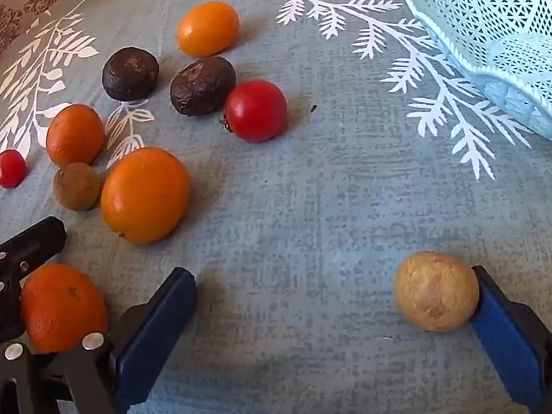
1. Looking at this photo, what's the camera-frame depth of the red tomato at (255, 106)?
14.1 centimetres.
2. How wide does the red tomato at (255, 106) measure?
2.9 centimetres.
